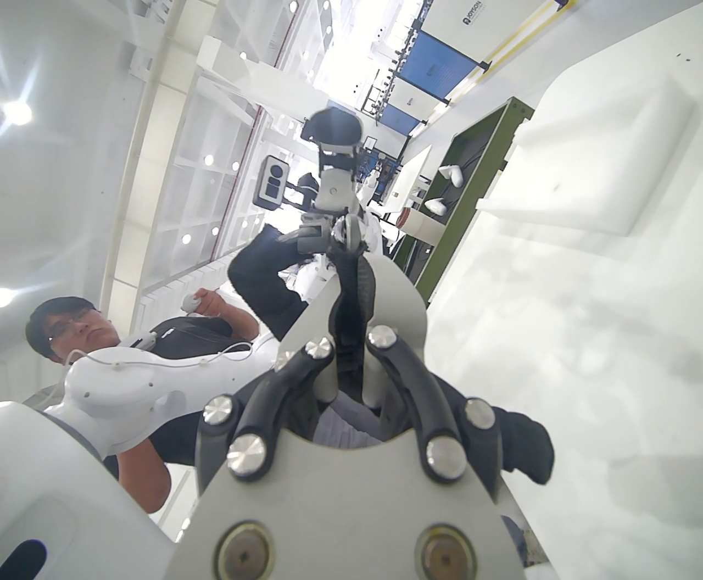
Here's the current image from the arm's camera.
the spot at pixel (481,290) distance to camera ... 0.5 m
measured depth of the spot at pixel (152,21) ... 3.2 m
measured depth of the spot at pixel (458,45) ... 3.0 m
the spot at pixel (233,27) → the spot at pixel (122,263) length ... 4.2 m
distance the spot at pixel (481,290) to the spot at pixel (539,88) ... 2.5 m
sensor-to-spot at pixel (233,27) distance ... 4.0 m
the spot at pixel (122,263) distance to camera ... 4.0 m
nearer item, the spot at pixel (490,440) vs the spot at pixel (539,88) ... The spot at pixel (490,440)
